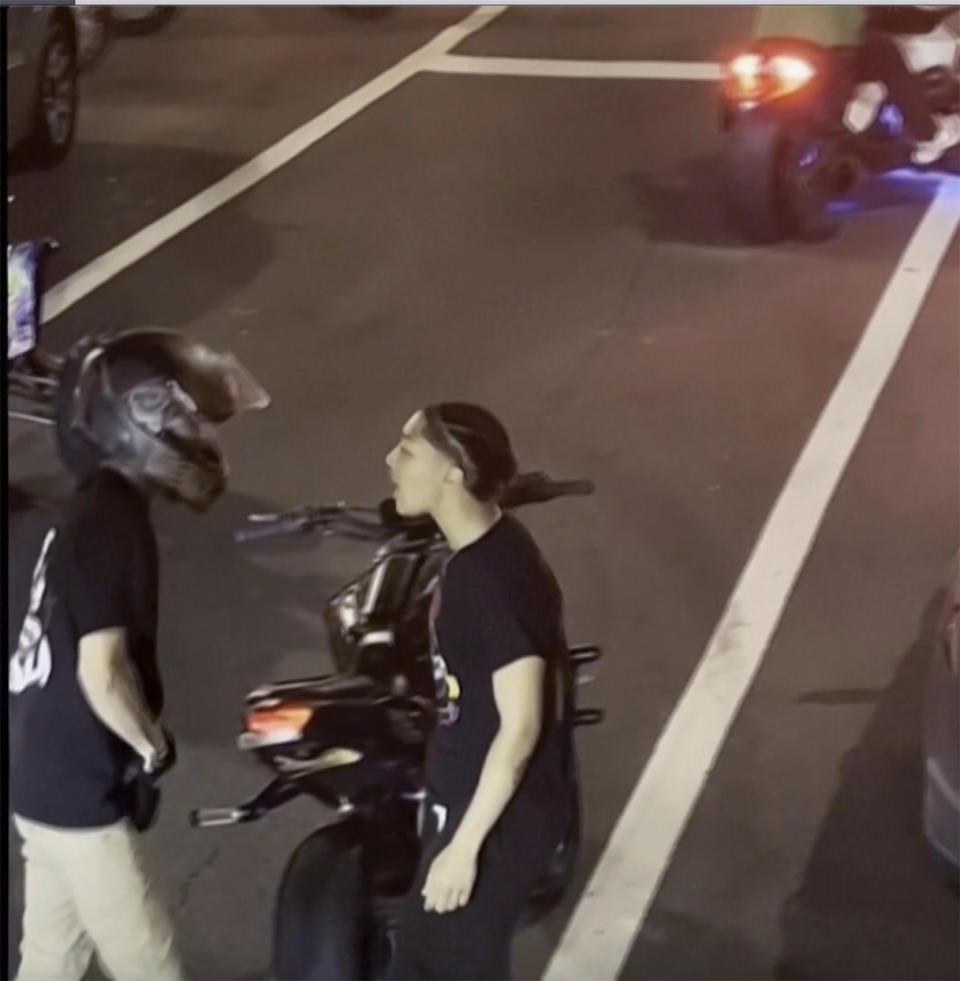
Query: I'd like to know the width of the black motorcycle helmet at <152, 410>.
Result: 0.28 m
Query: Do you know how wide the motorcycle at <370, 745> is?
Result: 0.82 m
